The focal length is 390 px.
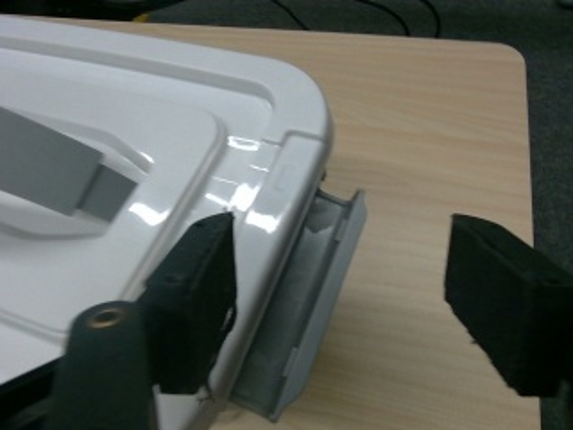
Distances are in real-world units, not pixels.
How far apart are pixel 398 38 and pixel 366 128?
0.122 metres

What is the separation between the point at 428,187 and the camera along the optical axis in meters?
0.282

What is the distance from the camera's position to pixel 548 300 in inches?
2.58

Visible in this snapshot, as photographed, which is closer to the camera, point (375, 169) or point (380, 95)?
point (375, 169)

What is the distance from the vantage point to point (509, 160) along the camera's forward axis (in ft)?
0.932

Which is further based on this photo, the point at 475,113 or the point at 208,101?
the point at 475,113

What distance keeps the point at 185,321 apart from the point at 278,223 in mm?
86

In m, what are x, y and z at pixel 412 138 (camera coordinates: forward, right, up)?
(0.308, 0.102, 0.061)

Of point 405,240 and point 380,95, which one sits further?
point 380,95

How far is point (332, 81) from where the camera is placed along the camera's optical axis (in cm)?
35.5

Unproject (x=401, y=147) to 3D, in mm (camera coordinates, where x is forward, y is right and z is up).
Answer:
(305, 92, 53)

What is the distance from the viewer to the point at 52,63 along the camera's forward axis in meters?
0.233

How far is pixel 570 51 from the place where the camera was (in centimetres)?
121.2

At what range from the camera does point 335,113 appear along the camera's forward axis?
334 millimetres

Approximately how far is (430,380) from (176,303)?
195 millimetres

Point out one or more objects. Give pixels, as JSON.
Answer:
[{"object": "grey side latch", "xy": [317, 296]}, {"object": "grey handle", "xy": [13, 162]}]

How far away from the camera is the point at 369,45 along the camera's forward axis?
37.5 cm

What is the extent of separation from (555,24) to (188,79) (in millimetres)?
1568
